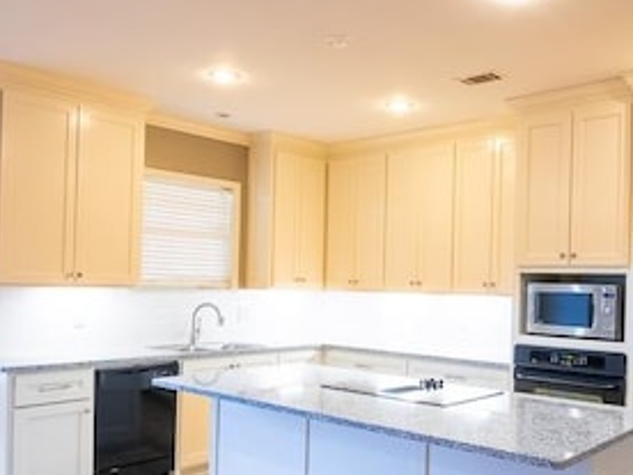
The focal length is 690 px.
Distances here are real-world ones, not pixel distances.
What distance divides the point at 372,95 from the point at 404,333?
216cm

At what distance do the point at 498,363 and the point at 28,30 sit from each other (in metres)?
3.36

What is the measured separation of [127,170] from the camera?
4.86 m

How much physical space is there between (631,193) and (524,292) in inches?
35.7

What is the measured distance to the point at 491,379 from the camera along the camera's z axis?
4.64 metres

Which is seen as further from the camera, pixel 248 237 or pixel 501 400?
pixel 248 237

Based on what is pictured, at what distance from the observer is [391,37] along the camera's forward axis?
3.50 m

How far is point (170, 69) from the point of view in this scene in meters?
4.24

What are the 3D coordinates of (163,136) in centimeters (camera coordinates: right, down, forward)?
(-112, -75, 543)

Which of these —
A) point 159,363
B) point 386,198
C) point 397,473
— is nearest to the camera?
point 397,473

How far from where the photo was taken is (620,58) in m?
3.58

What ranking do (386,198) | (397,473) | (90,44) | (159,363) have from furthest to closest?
(386,198)
(159,363)
(90,44)
(397,473)

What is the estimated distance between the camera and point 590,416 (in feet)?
8.69

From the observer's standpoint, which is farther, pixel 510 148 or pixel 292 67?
pixel 510 148

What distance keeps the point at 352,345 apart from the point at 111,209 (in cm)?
217

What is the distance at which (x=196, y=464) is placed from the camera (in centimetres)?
494

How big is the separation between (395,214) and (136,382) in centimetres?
233

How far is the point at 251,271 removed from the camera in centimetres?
584

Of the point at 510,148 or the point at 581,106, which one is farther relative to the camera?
the point at 510,148

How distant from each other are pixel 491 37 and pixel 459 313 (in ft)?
8.40

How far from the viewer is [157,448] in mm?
4745

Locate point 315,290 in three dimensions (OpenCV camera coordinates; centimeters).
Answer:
(2, 48, 619)

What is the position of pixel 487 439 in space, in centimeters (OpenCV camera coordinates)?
(58, 68, 224)
